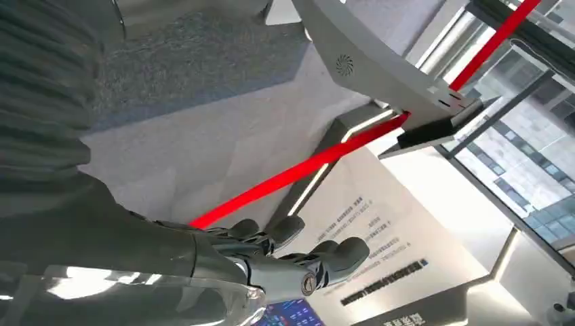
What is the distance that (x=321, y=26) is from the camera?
1.279 metres

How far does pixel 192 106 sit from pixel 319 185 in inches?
101.23

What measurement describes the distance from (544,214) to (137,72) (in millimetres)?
4513

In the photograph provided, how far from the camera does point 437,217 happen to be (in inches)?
115.75

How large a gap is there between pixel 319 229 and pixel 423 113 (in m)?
3.349

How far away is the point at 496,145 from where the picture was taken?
3645mm

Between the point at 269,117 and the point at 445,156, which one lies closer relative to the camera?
the point at 269,117

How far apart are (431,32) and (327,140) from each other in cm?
154.0

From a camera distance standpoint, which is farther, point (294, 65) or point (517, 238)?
point (517, 238)

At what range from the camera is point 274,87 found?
2040 millimetres

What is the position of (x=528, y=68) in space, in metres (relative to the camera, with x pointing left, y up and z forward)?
(-2.607, 1.044, 3.149)

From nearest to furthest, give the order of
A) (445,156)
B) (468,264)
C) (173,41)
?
(173,41), (468,264), (445,156)

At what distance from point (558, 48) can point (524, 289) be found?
7.166ft

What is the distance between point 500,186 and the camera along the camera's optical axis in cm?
371.5

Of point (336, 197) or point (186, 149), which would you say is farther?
point (336, 197)

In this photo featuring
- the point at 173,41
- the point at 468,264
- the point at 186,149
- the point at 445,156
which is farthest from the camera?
the point at 445,156

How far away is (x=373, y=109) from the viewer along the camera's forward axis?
3660mm

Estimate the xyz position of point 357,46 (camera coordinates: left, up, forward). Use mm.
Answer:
(-283, 488, 1203)

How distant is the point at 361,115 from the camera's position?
3498mm

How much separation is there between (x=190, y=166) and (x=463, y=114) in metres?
1.744

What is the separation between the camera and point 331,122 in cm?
333.7

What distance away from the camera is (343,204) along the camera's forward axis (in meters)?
3.744

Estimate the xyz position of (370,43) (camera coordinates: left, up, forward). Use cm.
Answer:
(-35.2, 52.2, 125.0)
